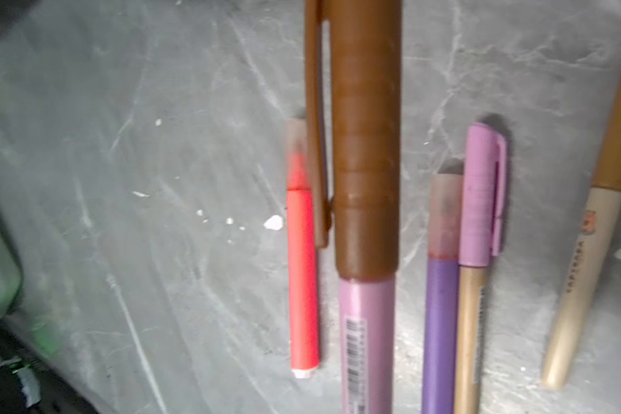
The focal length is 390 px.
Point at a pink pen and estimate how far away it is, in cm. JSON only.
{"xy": [363, 342], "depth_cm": 7.8}
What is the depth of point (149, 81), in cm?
27.4
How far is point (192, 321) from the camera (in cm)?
27.3
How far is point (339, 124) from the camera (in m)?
0.069
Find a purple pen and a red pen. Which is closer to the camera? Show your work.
Purple pen: pixel (440, 353), depth: about 17.9 cm
Red pen: pixel (302, 282), depth: about 21.3 cm
Depths: 17.9 < 21.3
Closer to the camera: purple pen
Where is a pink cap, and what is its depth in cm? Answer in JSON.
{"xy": [483, 193], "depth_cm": 16.6}
